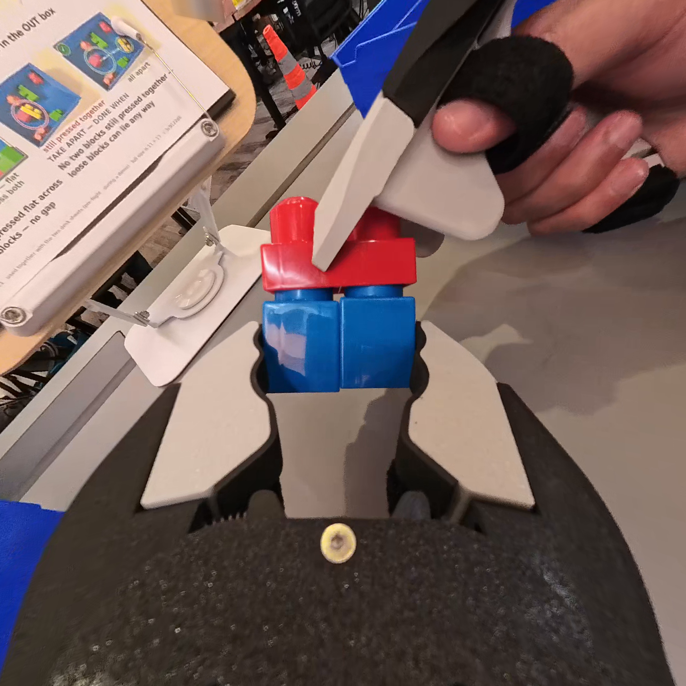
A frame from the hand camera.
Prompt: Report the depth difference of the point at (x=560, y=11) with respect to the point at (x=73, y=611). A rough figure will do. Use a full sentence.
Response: In this image, the point at (x=560, y=11) is behind the point at (x=73, y=611) by roughly 5 cm.

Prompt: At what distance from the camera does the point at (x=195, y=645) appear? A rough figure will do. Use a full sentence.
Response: The distance between the camera and the point at (x=195, y=645) comes out to 4 cm.

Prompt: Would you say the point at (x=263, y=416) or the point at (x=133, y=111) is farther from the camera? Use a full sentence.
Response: Comparing the point at (x=263, y=416) with the point at (x=133, y=111), the object at greater depth is the point at (x=133, y=111).

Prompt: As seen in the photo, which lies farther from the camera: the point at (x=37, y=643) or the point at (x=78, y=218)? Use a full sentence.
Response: Between the point at (x=37, y=643) and the point at (x=78, y=218), the greater distance from the camera belongs to the point at (x=78, y=218).

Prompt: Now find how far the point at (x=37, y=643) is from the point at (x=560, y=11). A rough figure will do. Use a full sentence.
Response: The real-world distance between the point at (x=560, y=11) and the point at (x=37, y=643) is approximately 20 cm.

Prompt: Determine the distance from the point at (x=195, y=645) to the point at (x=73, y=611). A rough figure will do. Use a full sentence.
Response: The point at (x=195, y=645) and the point at (x=73, y=611) are 2 cm apart.

